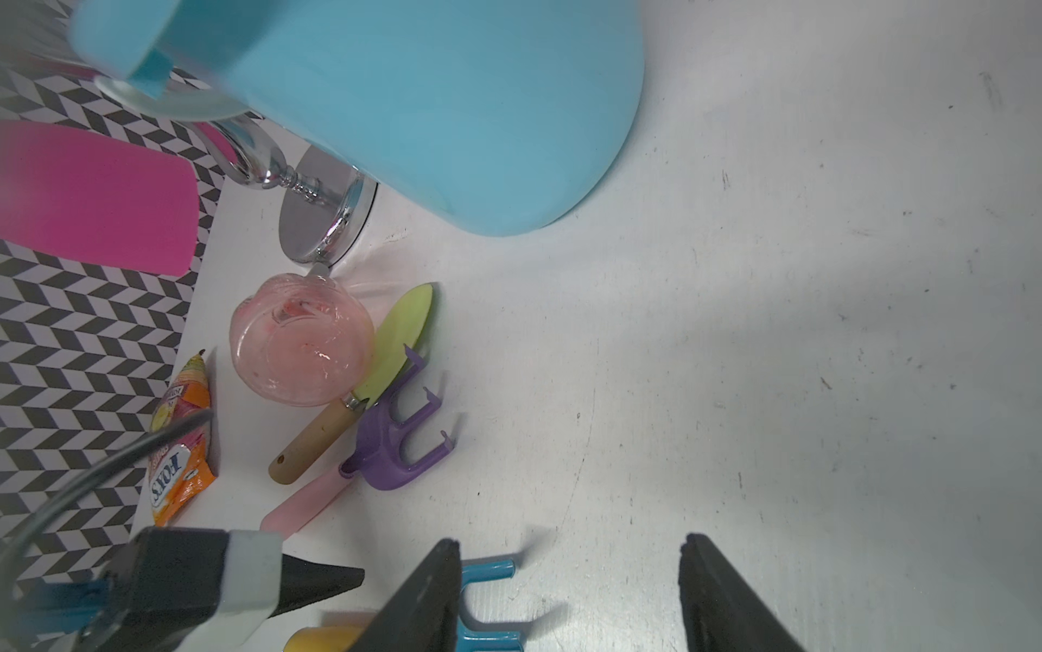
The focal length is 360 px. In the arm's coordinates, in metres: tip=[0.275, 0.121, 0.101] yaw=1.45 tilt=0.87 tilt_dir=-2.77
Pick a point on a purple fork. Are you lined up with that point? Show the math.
Purple fork: at (394, 445)
Where the gripper would land if lowered vertically: (653, 507)
Gap right in the image ≈ -0.178 m
Gap up in the image ≈ 0.025 m
Image right, in the arm's axes = (cos(yaw), sin(yaw)) = (cos(1.45), sin(1.45)) = (0.121, 0.993)
Image up, in the arm's axes = (-sin(yaw), cos(yaw)) = (-0.993, 0.121)
Move = gap right * image right + gap up * image up = -0.178 * (0.121, 0.993) + 0.025 * (-0.993, 0.121) = (-0.046, -0.174) m
New position = tip + move = (0.275, 0.121) + (-0.046, -0.174) = (0.229, -0.053) m
Distance to move = sqrt((-0.046)^2 + (-0.174)^2) = 0.180 m
Lined up (within 0.02 m)? 0.180 >= 0.02, so no
